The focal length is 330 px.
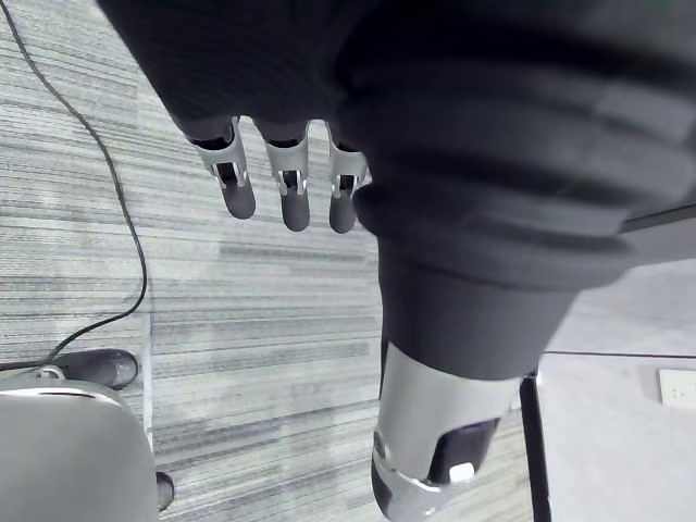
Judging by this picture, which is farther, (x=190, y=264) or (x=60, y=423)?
(x=190, y=264)

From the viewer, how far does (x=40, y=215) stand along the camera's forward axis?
0.499m

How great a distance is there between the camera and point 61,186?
51.8 cm

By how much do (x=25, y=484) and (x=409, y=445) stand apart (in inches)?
8.57

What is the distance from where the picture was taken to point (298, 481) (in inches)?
26.00

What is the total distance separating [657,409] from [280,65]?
3.635 feet

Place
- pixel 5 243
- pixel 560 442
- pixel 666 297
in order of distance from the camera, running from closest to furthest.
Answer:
pixel 5 243
pixel 666 297
pixel 560 442

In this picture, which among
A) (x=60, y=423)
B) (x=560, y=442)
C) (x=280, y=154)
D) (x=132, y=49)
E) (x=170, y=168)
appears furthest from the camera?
(x=560, y=442)

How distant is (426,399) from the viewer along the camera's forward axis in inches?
2.41

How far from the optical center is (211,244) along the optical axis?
628 mm

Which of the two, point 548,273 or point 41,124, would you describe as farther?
point 41,124

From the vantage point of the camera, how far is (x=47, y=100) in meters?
0.519

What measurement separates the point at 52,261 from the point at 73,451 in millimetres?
447

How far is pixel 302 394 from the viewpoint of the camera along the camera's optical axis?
2.252 ft

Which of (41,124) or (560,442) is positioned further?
(560,442)

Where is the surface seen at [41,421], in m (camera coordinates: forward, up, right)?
(0.198, -0.092, -0.194)

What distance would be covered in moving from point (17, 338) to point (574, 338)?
122.7cm

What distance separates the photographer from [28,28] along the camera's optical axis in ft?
1.685

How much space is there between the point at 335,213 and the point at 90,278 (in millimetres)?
542

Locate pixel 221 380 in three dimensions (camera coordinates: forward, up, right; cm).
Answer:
(61.0, -20.1, -25.2)

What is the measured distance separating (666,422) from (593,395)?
0.159 metres

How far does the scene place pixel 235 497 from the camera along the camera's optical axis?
1.963ft

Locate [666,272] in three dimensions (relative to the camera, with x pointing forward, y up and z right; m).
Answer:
(0.782, 0.000, 0.747)
